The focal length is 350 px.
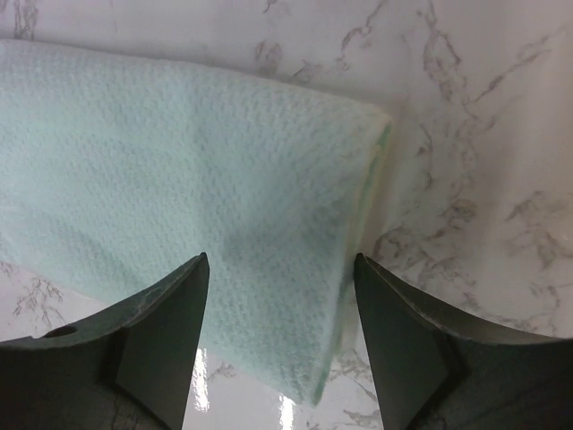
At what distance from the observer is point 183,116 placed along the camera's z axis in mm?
145

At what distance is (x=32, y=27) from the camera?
184 mm

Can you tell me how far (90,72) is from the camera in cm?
15.8

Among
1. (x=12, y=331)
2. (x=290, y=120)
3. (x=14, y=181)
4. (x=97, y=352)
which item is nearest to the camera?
(x=97, y=352)

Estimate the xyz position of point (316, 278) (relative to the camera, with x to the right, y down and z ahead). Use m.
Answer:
(0.013, 0.026, 0.145)

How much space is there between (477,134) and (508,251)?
0.148 feet

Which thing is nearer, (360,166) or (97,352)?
(97,352)

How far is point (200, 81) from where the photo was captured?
0.457 feet

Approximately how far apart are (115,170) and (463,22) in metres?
0.159

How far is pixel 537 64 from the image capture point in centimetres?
11.1

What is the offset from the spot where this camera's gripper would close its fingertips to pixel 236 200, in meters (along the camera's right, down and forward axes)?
(-0.019, -0.027, 0.001)

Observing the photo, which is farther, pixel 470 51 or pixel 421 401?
pixel 470 51

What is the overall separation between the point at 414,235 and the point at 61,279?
0.666 ft

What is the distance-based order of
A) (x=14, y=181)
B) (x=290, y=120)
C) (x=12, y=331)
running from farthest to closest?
1. (x=12, y=331)
2. (x=14, y=181)
3. (x=290, y=120)

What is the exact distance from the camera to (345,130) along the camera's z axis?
4.81 inches

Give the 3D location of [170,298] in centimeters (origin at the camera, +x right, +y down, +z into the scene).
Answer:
(-3.3, 2.4, 10.0)

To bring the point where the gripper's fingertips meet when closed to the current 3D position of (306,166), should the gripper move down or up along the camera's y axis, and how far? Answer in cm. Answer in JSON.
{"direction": "up", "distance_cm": 3.9}

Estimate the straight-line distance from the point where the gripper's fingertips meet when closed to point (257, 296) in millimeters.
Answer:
21

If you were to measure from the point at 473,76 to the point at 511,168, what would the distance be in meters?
0.035

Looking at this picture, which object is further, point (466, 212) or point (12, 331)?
point (12, 331)

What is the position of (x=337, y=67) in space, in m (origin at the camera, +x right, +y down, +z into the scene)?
(0.020, -0.057, 0.133)

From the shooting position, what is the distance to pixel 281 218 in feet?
0.471

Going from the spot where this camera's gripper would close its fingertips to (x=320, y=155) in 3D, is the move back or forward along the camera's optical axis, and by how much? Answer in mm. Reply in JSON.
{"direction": "back", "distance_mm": 22}

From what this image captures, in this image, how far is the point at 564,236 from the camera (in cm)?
12.2

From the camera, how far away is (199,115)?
14.2cm

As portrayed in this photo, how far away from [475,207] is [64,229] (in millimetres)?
210

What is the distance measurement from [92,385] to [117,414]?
1.5 centimetres
